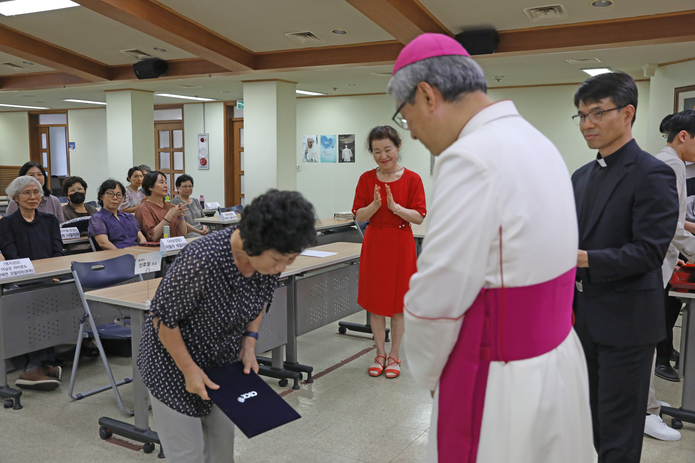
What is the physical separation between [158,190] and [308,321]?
262 centimetres

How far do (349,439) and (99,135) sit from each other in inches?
559

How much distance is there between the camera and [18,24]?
7035 mm

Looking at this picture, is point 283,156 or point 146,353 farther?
point 283,156

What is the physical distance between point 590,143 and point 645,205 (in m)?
0.33

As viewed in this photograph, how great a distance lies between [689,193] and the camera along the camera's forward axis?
406cm

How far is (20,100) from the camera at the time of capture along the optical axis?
1303 centimetres

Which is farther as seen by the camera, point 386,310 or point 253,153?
point 253,153

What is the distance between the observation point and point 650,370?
1.99m

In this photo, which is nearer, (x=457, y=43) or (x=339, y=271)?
(x=457, y=43)

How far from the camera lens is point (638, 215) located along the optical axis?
6.01 feet

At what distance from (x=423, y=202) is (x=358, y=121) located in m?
8.25

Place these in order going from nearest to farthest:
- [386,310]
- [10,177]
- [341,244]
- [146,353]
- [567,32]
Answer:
[146,353] → [386,310] → [341,244] → [567,32] → [10,177]

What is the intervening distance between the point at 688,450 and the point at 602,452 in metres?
1.27

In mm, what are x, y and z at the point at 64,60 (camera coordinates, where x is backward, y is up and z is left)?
(-8438, 2671, 4415)

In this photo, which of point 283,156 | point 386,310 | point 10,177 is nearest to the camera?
point 386,310

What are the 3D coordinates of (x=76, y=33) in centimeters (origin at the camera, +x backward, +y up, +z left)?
(-732, 268, 366)

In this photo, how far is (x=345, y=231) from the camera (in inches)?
281

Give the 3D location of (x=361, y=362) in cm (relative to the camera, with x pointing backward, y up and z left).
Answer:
(-423, -103, -11)

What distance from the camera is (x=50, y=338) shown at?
3570 mm

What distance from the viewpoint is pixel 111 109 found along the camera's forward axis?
36.1ft

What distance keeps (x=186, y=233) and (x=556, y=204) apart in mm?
5033

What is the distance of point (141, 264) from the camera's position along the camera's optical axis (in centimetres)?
323
